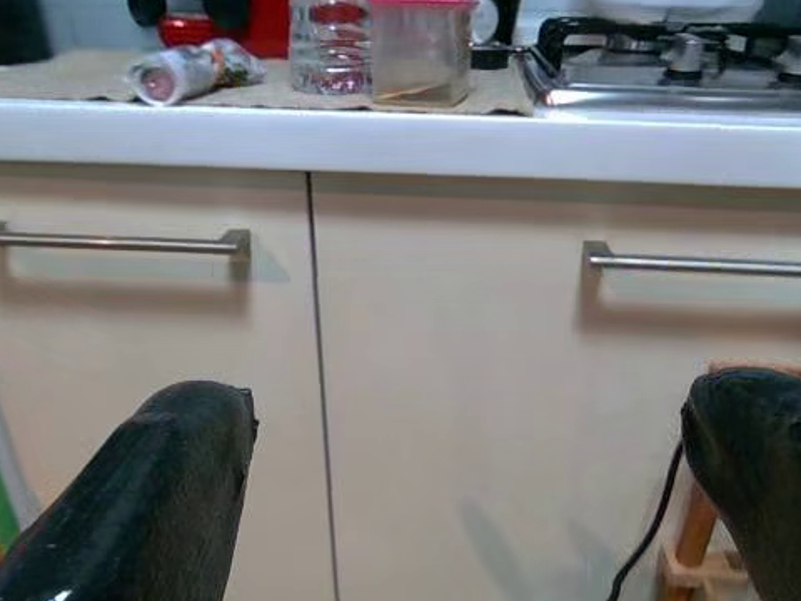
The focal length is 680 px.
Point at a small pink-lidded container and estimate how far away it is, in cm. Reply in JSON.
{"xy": [421, 24], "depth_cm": 41.4}
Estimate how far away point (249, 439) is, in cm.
10.3
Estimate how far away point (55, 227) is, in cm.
48.4
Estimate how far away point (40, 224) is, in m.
0.484
